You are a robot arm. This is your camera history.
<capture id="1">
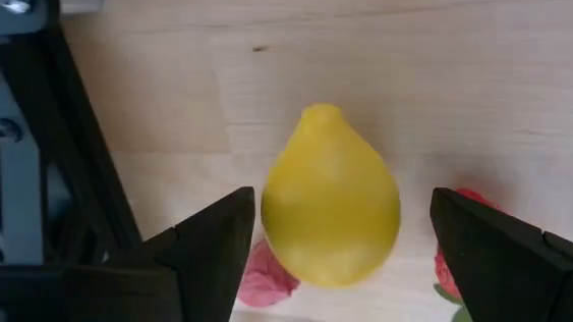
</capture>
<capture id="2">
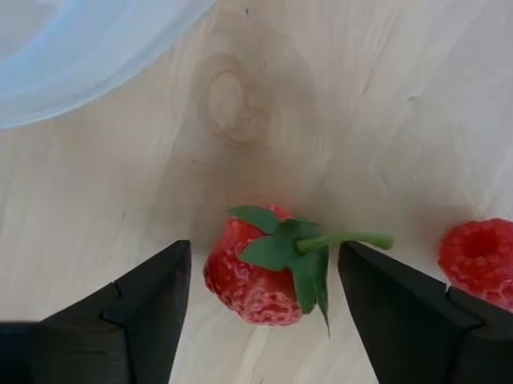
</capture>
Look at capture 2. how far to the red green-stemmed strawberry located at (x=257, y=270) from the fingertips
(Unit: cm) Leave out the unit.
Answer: 1.8
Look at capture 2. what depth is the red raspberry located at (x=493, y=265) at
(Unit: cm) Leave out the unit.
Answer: 8.9
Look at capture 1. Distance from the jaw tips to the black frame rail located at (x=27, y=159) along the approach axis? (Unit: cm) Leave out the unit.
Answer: 1.2
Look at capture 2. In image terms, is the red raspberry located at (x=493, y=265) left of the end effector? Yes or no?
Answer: no
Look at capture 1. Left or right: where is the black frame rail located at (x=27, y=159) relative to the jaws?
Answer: left
